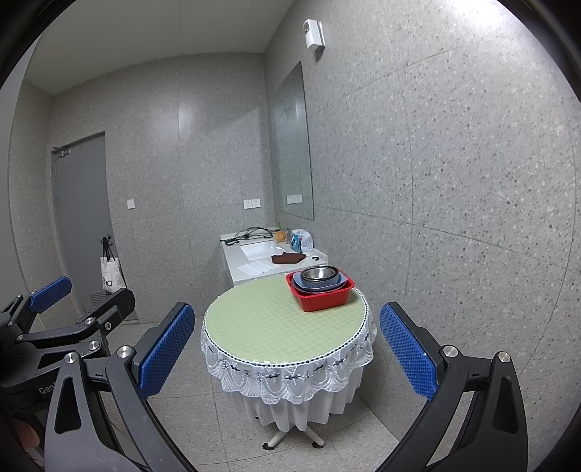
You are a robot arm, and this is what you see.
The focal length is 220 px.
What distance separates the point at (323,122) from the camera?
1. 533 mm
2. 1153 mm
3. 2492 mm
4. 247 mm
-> 2. 1153 mm
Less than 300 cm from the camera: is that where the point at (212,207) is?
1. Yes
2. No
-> 1. Yes
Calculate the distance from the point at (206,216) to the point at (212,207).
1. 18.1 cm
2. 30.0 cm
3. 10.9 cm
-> 3. 10.9 cm
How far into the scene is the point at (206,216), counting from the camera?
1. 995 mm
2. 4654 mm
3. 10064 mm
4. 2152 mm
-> 4. 2152 mm
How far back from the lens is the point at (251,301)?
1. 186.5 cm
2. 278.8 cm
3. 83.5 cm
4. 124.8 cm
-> 3. 83.5 cm
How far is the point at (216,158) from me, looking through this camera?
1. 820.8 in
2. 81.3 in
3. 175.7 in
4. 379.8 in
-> 2. 81.3 in
